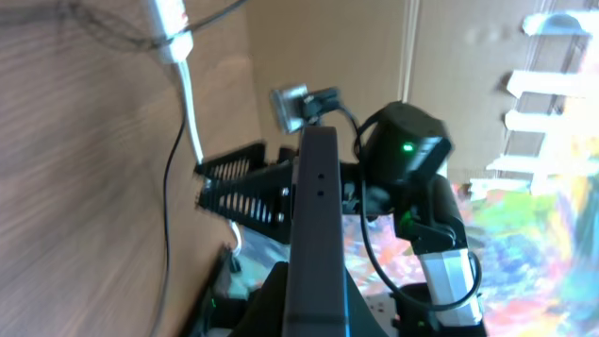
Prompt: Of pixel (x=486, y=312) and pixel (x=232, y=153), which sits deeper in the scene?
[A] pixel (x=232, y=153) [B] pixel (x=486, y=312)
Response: [B]

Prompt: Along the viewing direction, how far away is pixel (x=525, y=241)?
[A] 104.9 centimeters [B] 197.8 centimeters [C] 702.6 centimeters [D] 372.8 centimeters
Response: [A]

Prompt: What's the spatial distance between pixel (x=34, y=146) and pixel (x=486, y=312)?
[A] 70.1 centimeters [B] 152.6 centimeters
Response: [B]

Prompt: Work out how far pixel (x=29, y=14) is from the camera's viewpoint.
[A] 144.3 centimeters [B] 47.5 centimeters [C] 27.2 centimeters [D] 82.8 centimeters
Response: [C]

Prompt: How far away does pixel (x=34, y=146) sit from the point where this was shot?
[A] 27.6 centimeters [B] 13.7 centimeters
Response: [A]

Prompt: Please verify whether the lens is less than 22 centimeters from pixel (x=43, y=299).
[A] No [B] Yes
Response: [A]

